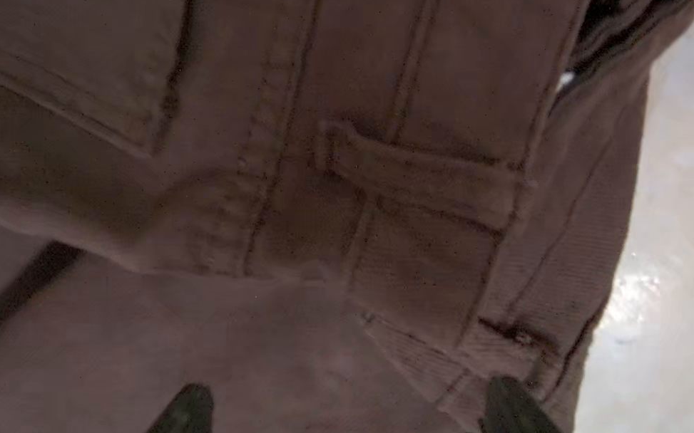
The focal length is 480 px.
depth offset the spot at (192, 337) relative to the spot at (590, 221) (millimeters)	38
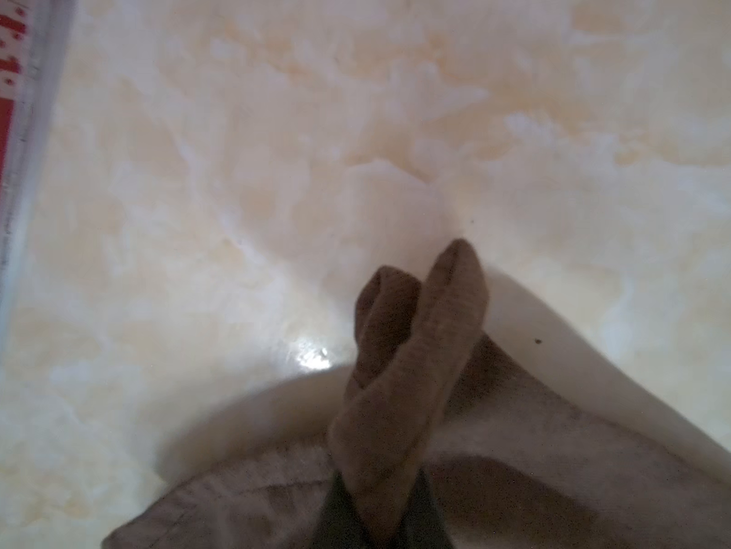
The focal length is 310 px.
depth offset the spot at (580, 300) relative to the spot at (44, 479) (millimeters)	-64
